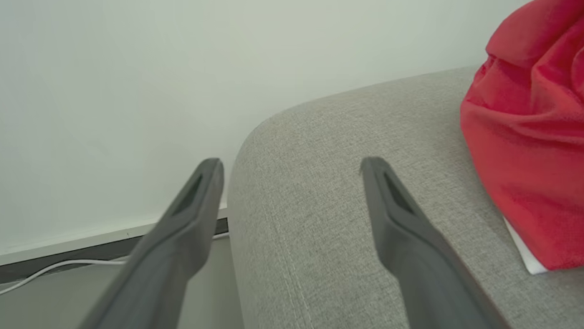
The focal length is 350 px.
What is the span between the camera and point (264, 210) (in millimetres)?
287

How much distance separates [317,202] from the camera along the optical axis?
0.26 meters

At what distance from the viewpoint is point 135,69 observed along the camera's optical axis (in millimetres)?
445

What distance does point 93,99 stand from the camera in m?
0.46

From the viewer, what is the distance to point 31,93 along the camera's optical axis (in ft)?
1.45

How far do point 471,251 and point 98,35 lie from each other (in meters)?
0.45

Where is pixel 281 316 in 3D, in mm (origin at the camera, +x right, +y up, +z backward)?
(-7, -93, -223)

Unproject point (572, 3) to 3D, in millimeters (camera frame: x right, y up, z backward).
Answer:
(148, 84, -181)

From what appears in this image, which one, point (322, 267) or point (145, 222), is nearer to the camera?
point (322, 267)

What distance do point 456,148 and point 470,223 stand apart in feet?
0.24

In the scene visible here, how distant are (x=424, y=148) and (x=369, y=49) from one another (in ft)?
0.79

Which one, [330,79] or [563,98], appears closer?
[563,98]

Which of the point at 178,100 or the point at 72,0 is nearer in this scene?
the point at 72,0

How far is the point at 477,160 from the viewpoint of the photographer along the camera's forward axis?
0.781ft

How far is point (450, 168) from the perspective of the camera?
0.25m

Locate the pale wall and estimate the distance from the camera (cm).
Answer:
(108,26), 40.6 cm

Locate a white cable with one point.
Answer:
(36, 274)

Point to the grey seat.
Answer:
(359, 205)

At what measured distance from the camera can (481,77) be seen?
278 millimetres

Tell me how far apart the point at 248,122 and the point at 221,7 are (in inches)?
6.68
